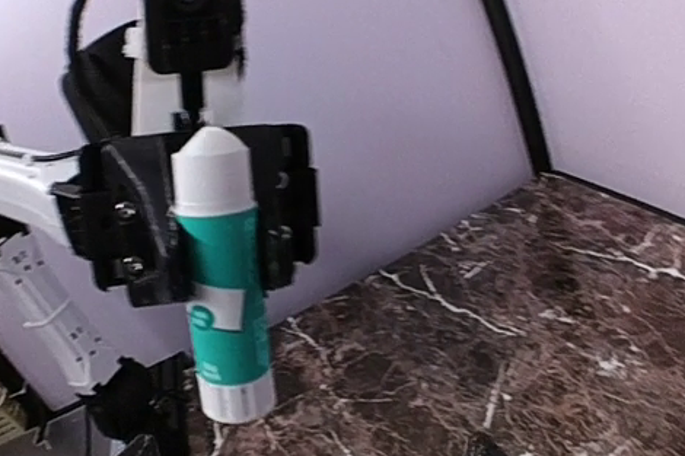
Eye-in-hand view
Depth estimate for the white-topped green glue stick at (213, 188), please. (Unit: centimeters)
12.7 centimeters
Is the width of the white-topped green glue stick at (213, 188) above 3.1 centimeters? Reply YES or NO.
NO
